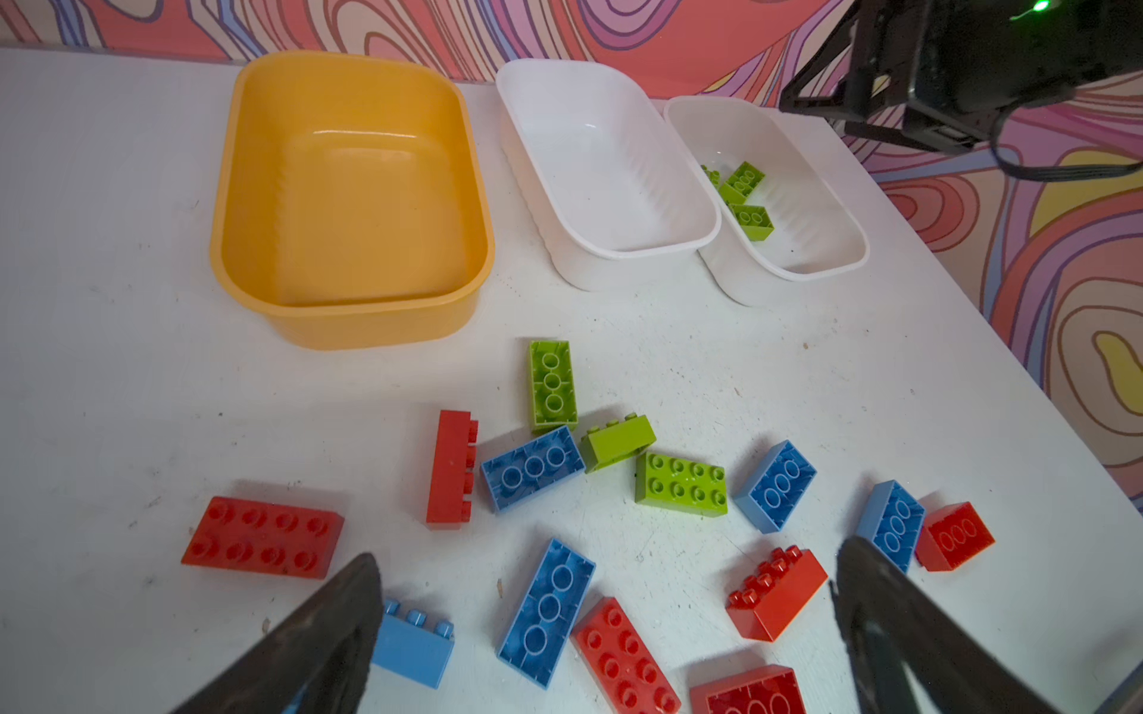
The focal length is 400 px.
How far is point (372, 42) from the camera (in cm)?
44.4
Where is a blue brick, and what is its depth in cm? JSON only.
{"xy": [530, 650], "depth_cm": 22.2}
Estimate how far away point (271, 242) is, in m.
0.30
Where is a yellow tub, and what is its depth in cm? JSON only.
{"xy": [351, 241], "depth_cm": 33.0}
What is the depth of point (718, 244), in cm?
39.0
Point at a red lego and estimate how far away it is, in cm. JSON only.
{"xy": [252, 536], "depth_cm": 21.4}
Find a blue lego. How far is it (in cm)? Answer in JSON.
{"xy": [768, 497], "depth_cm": 30.7}
